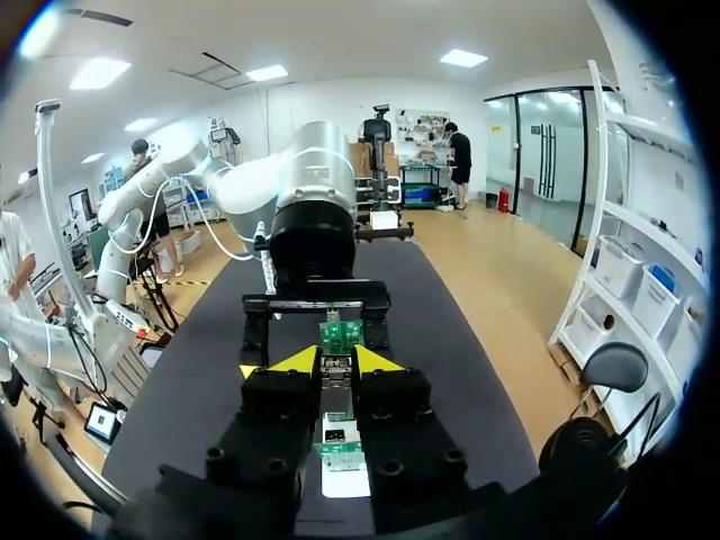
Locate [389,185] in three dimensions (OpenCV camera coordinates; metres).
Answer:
(0.654, -1.147, 3.337)

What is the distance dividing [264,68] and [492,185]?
15.344ft

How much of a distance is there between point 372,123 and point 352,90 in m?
1.95

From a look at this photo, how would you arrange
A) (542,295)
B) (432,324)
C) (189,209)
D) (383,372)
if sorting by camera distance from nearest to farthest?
(383,372) → (432,324) → (542,295) → (189,209)

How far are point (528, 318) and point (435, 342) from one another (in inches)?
59.80

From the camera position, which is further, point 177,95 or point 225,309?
point 177,95

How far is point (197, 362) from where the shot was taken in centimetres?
39.1

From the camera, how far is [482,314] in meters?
1.49

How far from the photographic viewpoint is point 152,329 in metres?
1.53

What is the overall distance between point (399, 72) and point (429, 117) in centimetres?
100.7

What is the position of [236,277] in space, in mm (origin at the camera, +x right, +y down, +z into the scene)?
(-346, 46, 702)

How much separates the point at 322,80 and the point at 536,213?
14.303 ft

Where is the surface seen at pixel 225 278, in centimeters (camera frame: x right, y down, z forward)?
(-38.7, 5.1, 69.9)

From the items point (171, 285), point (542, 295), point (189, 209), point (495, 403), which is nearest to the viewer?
point (495, 403)

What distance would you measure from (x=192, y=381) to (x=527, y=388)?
57.77 inches

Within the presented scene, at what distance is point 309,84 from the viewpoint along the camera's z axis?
326.0 cm

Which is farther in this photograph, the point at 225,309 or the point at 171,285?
the point at 171,285

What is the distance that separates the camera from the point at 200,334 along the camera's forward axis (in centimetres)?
46.8

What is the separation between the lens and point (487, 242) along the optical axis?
2529mm

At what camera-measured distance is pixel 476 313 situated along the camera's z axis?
4.940 feet

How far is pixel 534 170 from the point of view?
2.86m

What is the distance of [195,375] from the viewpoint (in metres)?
0.36

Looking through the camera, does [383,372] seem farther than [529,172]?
No
